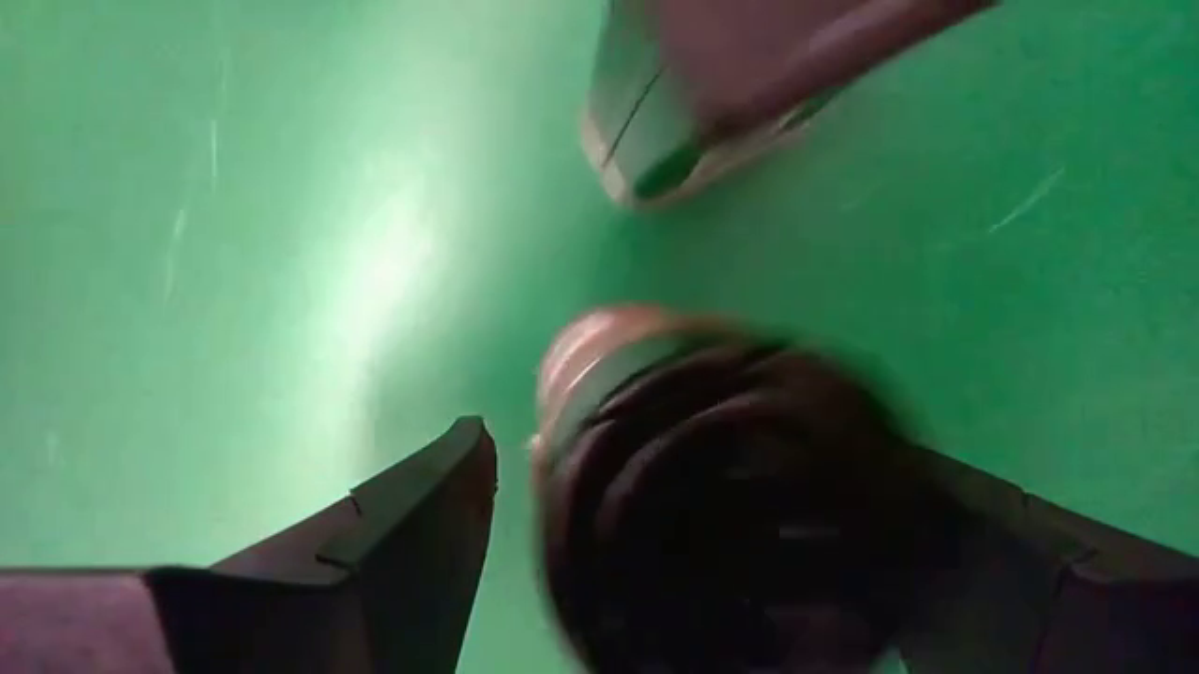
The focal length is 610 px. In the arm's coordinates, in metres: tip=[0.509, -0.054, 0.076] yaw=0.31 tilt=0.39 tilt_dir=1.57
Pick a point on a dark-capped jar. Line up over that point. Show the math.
Dark-capped jar: at (703, 497)
Where the gripper would land: (661, 448)
Error right in the picture ≈ -0.001 m
Error up in the picture ≈ -0.001 m
Picture right, in the arm's axes = (cos(yaw), sin(yaw)) = (cos(0.31), sin(0.31)) = (0.952, 0.305)
Picture up, in the arm's axes = (-sin(yaw), cos(yaw)) = (-0.305, 0.952)
Move = error right · picture right + error up · picture up = -0.001 · (0.952, 0.305) + (-0.001) · (-0.305, 0.952) = (-0.001, -0.001) m
Target = tip + move = (0.509, -0.054) + (-0.001, -0.001) = (0.508, -0.055) m
Distance to move = √((-0.001)² + (-0.001)²) = 0.001 m
Lined up before the move (within 0.02 m)? 0.001 < 0.02, so yes
